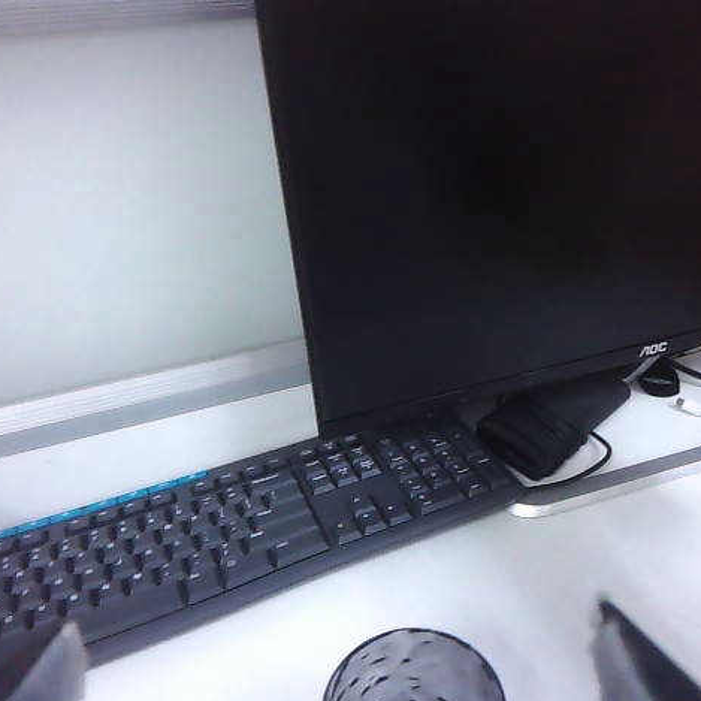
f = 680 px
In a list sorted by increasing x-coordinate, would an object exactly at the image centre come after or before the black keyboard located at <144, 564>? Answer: after
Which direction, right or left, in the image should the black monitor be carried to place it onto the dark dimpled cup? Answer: left
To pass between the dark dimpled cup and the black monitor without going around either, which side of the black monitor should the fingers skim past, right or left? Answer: left
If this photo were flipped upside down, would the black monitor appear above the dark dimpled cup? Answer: no
